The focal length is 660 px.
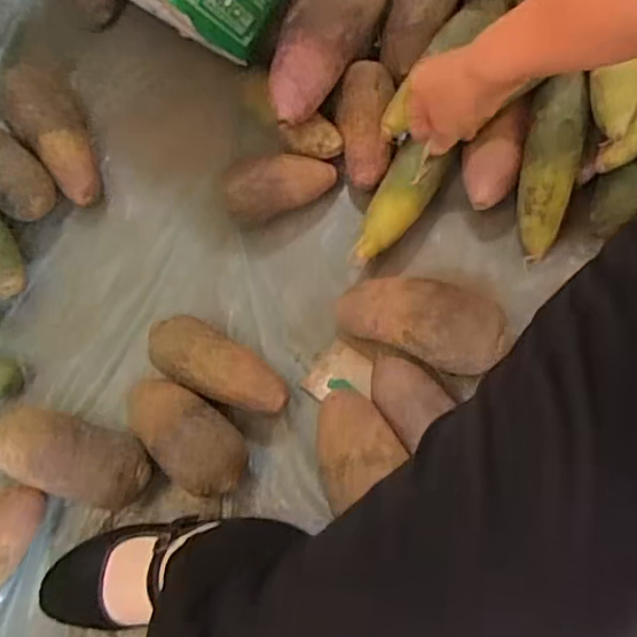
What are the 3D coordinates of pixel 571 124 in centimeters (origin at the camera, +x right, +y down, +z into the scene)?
(25.3, -19.4, 65.9)

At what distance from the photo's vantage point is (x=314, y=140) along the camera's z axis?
0.726 metres

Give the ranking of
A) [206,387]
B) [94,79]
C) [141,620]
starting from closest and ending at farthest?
[141,620] < [206,387] < [94,79]

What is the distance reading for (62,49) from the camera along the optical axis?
0.836 meters

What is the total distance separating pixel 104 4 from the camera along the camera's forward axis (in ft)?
2.629

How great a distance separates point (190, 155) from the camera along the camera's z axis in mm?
800

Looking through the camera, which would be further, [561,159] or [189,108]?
[189,108]

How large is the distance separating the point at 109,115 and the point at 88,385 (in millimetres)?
327

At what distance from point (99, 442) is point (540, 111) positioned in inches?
21.14

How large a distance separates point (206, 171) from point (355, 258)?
0.774 ft

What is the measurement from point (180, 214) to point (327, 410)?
1.021ft

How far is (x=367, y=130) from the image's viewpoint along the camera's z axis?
0.713m

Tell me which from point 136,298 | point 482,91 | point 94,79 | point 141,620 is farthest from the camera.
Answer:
point 94,79

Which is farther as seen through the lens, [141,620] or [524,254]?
[524,254]

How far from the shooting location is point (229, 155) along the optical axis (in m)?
0.810

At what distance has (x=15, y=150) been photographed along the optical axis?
0.731 metres

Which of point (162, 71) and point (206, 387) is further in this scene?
point (162, 71)

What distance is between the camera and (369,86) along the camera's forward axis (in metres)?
0.713

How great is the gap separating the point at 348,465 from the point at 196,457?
5.46 inches

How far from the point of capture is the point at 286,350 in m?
0.695

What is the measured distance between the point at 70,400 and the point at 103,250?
179 millimetres

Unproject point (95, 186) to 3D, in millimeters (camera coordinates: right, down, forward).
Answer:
(-248, -147, 749)

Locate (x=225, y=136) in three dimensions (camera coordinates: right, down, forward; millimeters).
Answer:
(-112, -219, 808)
